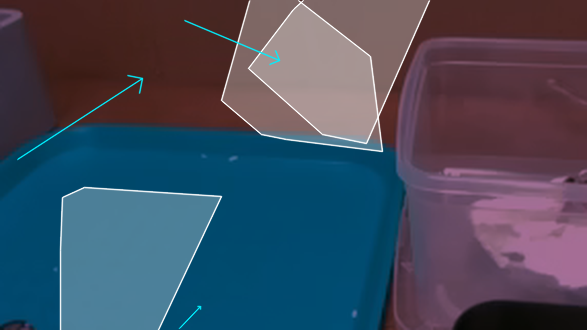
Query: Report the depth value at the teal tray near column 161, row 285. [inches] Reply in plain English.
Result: From where the picture was taken, the teal tray near column 161, row 285 is about 16 inches away.
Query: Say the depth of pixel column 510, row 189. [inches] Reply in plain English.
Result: Measured from the camera, pixel column 510, row 189 is 11 inches away.
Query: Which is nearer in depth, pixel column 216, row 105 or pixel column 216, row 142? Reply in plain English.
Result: Of pixel column 216, row 105 and pixel column 216, row 142, nearest the camera position is pixel column 216, row 142.
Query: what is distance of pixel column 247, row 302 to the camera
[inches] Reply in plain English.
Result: Pixel column 247, row 302 is at a depth of 15 inches.
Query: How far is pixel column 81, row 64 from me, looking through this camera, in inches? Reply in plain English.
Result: The z-distance from the camera to pixel column 81, row 64 is 27 inches.
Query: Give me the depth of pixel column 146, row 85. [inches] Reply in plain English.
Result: Pixel column 146, row 85 lies at roughly 27 inches from the camera.
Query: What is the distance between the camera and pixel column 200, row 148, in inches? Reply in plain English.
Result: Pixel column 200, row 148 appears at a camera distance of 21 inches.
